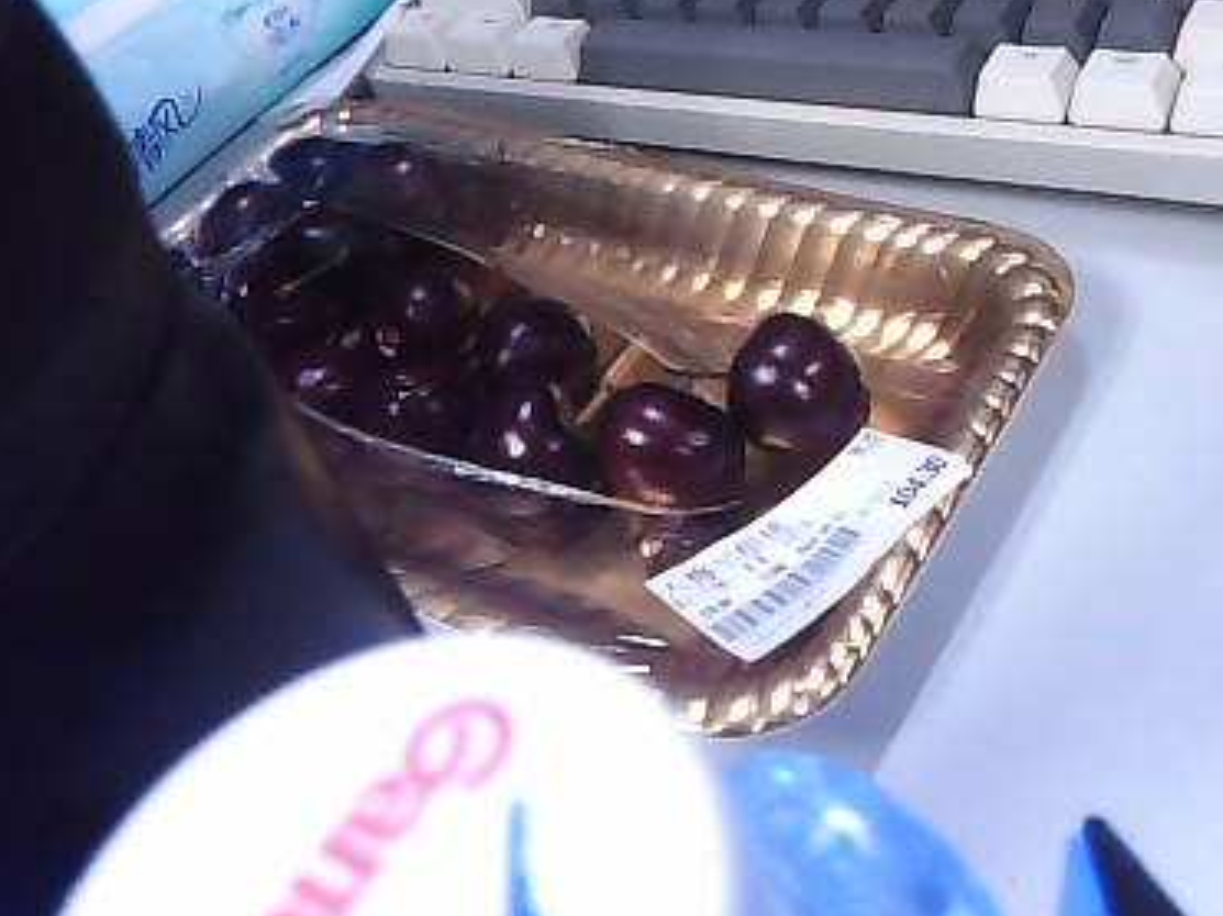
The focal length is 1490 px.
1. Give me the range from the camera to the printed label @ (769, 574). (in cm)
The printed label @ (769, 574) sits about 28.1 cm away.
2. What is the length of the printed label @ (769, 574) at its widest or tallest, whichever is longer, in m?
Around 0.058 m, longest side.
